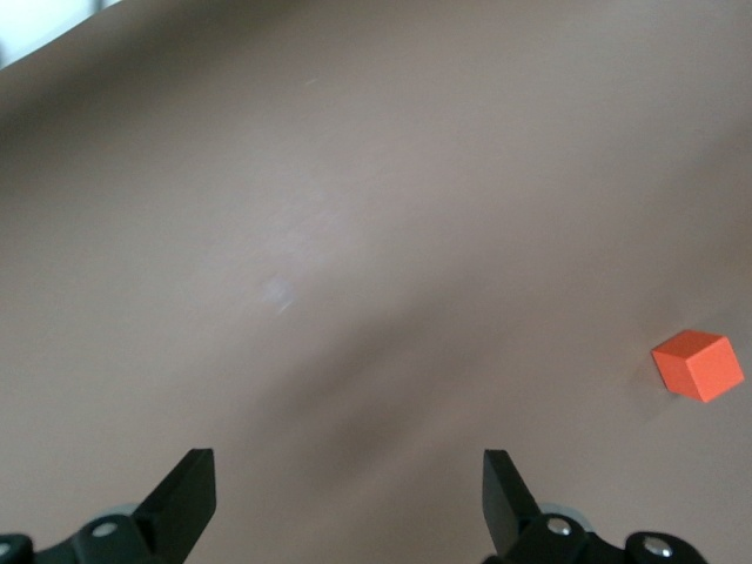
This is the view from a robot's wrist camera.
[INFO] sideways alignment to the block: right by 12.6 inches
[INFO] fingers to the block forward along the approach axis: 10.7 inches
